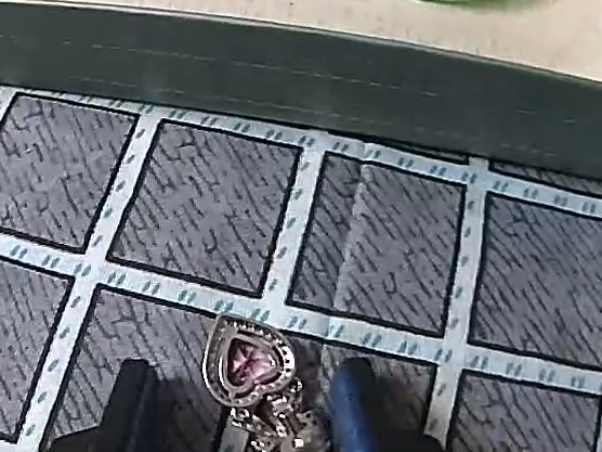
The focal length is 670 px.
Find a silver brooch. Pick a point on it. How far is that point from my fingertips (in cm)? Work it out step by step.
Where the fingertips would meet: pixel (246, 398), depth: about 12.9 cm
Silver brooch: pixel (249, 362), depth: about 13.0 cm
Ahead = object depth - fingertip depth = 13.0 - 12.9 = 0.1 cm
Right of the fingertips: about 0.1 cm
Down from the fingertips: about -0.7 cm
Straight-line distance = sqrt(ahead^2 + right^2 + down^2) = sqrt(0.1^2 + 0.1^2 + (-0.7)^2) = 0.7 cm
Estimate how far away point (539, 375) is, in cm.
12.8
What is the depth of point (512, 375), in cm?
12.9
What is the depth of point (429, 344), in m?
0.13
